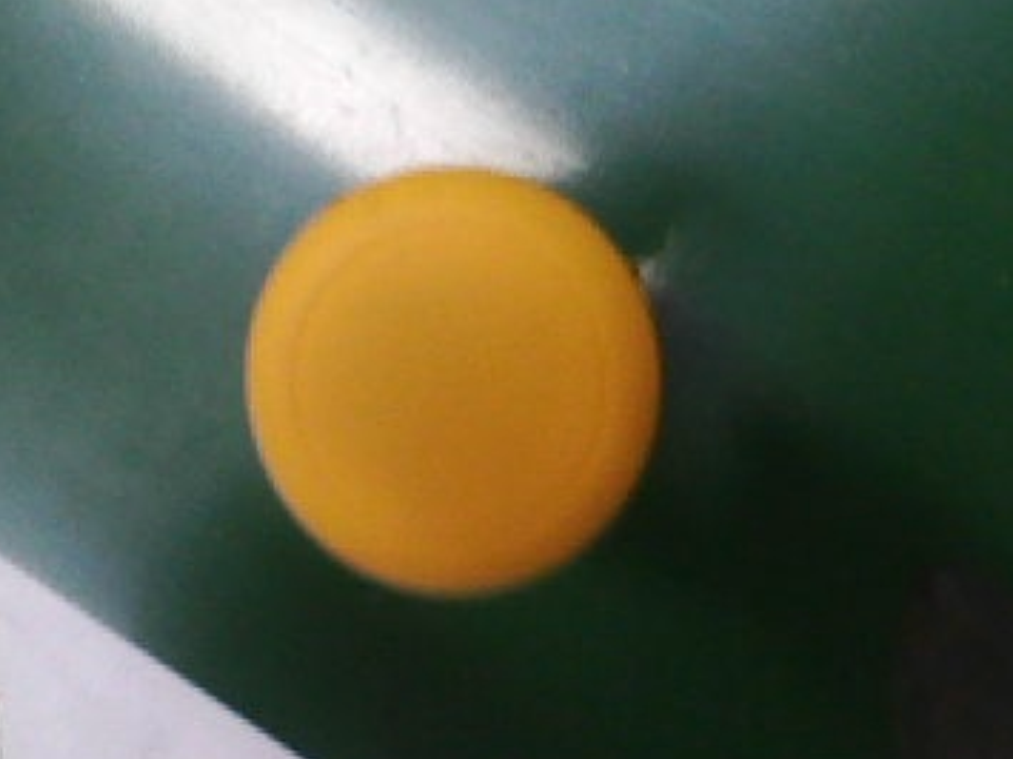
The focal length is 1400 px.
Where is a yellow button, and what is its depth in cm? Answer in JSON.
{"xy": [455, 352], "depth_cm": 12.5}
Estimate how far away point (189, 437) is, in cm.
20.5
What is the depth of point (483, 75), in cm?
19.9
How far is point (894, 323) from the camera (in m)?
0.197
